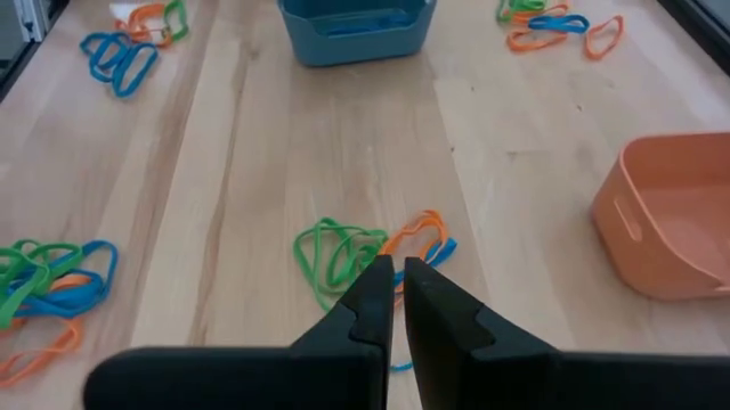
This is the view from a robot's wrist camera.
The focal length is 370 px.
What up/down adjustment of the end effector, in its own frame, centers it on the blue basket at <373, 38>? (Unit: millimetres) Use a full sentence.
The TCP, moving up or down in the end effector's frame to center on the blue basket at <373, 38>, needs to go 83 millimetres up.
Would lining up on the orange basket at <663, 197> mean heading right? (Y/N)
Y
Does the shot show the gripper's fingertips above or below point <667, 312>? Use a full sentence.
In the shot, the gripper's fingertips are above point <667, 312>.
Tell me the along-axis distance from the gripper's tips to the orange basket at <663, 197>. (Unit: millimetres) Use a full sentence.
The along-axis distance from the fingertips to the orange basket at <663, 197> works out to 172 millimetres.
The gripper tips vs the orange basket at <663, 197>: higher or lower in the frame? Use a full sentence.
The gripper tips are lower in the frame.
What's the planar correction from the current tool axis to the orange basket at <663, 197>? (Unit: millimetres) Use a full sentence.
Aligning the claw with the orange basket at <663, 197> in the gripper frame takes 219 millimetres right and 38 millimetres down.
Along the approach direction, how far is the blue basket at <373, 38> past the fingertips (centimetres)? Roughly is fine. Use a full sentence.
In the pointing direction, the distance still to close between the jaws and the blue basket at <373, 38> is 29 centimetres.
